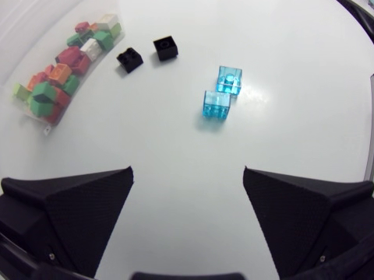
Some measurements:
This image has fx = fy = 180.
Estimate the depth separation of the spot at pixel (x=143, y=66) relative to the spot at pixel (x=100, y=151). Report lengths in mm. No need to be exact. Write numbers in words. thirty-five millimetres
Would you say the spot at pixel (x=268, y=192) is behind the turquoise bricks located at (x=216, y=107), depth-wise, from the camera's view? no
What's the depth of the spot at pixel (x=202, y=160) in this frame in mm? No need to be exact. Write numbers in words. two hundred twelve millimetres
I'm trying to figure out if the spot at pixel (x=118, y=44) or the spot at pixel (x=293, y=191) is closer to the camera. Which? the spot at pixel (x=293, y=191)
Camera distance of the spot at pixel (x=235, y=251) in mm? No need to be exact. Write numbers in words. one hundred seventy-six millimetres
